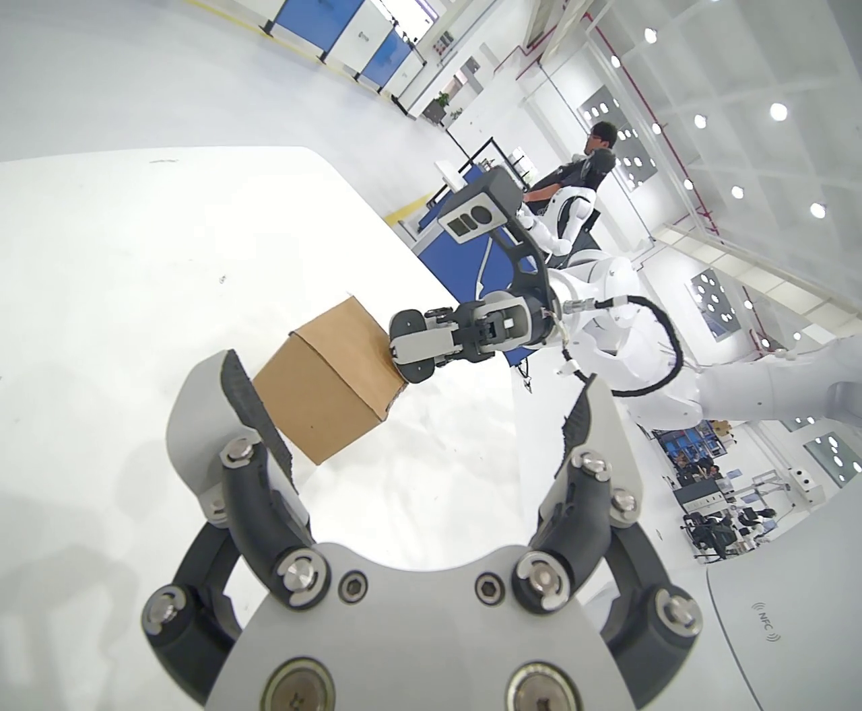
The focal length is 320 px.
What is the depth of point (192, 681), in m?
0.052
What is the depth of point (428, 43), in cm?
495.4
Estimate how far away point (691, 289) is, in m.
5.909
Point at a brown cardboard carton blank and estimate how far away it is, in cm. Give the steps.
Location: (333, 381)
Opposite edges: (298, 329), (366, 432)
Apparent size = √((366 - 298)² + (432 - 329)²) = 123 px
True size ≈ 8.0 cm
Distance from the camera = focal length × true size / apparent size = 320 × 8.0 / 123 = 20.8 cm
